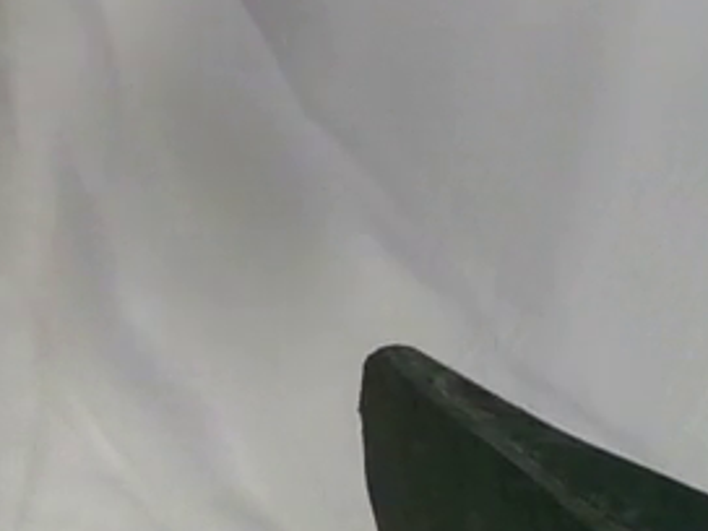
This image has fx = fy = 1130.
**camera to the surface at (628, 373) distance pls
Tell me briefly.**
26.9 centimeters, roughly.

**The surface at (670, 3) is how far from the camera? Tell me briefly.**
25.9 centimeters or so.

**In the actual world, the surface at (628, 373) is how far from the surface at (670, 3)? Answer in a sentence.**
I get 8.0 centimeters.

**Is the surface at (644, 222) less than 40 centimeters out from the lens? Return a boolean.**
true

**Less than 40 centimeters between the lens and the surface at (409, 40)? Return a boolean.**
true

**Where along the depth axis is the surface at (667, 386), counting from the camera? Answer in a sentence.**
I'd say 27.1 centimeters.

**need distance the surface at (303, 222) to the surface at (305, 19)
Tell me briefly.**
Close to 4.4 centimeters.

